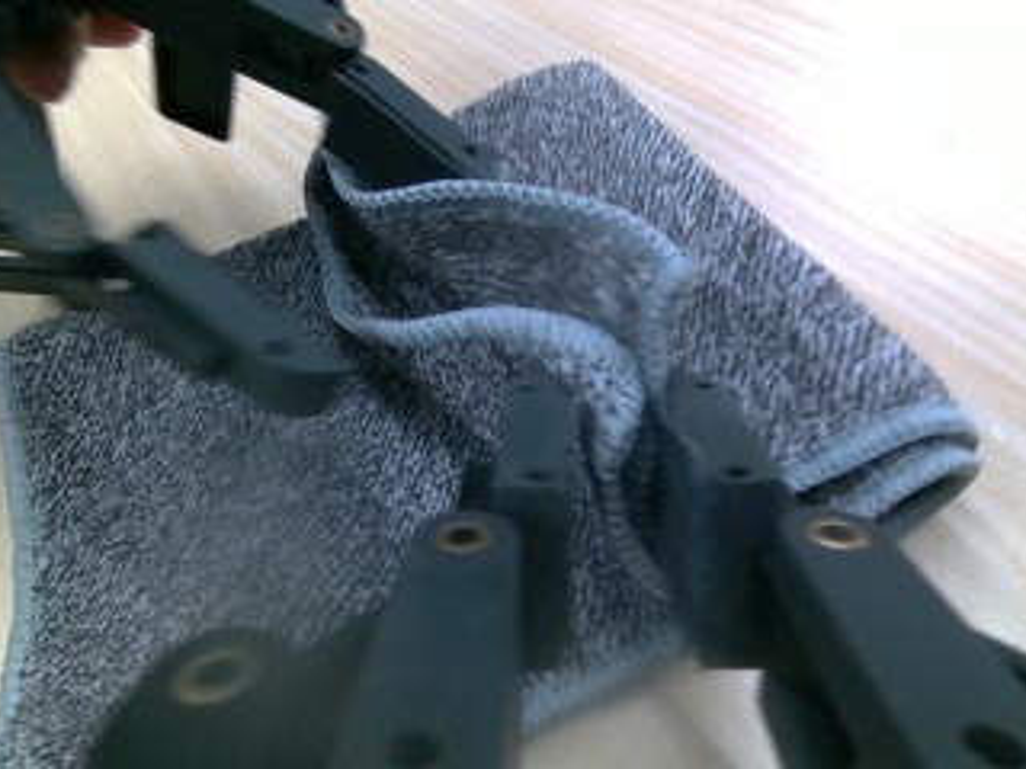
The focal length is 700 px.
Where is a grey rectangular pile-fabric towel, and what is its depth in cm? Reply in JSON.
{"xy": [213, 514], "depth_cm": 14.1}
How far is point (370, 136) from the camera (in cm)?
14.0
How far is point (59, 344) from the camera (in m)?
0.18
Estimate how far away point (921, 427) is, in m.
0.10
